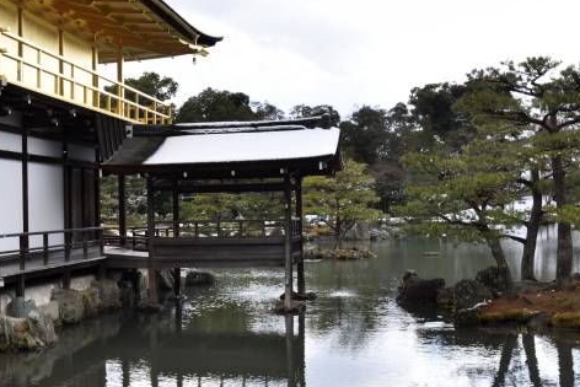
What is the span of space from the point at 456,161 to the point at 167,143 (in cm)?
737

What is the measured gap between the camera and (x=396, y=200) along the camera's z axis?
169ft

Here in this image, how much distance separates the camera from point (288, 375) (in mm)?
11793

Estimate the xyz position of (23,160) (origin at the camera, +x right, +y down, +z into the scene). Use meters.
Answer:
(-6.19, -0.77, 16.64)

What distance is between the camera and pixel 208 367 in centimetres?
1237

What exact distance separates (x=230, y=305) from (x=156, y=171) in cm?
458

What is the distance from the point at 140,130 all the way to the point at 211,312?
5138mm

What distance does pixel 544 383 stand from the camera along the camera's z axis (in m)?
11.0

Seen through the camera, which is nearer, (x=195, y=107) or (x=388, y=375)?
(x=388, y=375)

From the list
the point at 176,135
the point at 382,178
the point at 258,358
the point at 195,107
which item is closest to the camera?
the point at 258,358

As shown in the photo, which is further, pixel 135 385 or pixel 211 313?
pixel 211 313

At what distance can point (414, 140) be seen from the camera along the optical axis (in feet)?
185

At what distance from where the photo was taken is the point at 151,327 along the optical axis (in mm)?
16127

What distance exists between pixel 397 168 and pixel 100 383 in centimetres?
4476

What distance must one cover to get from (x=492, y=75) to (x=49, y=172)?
1142 centimetres

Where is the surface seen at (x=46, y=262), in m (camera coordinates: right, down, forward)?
(-5.43, 1.53, 15.90)

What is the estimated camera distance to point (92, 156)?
21.4 meters

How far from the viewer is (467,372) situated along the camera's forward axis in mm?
11672

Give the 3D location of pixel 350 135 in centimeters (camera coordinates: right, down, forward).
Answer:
(481, -464, 5945)

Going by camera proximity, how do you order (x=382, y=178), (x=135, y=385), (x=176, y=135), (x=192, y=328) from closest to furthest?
(x=135, y=385)
(x=192, y=328)
(x=176, y=135)
(x=382, y=178)

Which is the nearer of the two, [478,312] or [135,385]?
[135,385]

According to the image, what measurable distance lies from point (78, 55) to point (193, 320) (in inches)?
335

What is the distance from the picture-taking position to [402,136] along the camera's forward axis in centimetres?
6164
